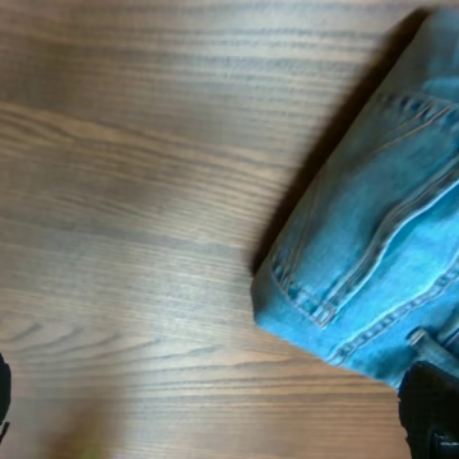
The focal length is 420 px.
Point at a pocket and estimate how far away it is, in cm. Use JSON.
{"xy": [420, 139], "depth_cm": 22.6}
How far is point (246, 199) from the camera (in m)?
0.294
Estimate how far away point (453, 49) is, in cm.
22.8
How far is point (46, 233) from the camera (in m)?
0.292
